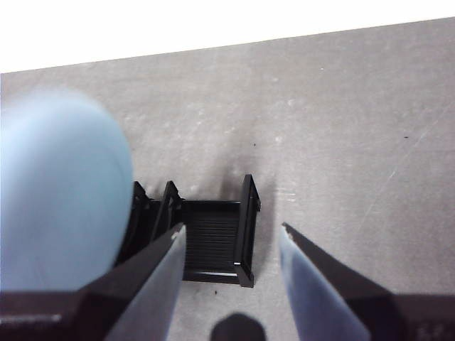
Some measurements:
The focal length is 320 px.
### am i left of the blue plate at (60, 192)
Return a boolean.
false

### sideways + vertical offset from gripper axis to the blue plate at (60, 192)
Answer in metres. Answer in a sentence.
The sideways and vertical offset from the gripper's axis to the blue plate at (60, 192) is 0.145 m to the left and 0.044 m down.

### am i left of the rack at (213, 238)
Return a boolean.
false

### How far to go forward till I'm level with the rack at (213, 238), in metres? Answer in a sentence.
Along the gripper's pointing direction, the rack at (213, 238) lies ahead of the fingertips by 0.266 m.

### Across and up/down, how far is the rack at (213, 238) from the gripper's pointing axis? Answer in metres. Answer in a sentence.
In gripper coordinates, pointing the fingers straight at the rack at (213, 238) calls for a shift of 0.027 m to the left and 0.178 m down.

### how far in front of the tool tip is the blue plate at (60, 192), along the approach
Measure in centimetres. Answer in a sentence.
Only counting the approach direction, the blue plate at (60, 192) is forward of the fingertip plane by 13.1 cm.

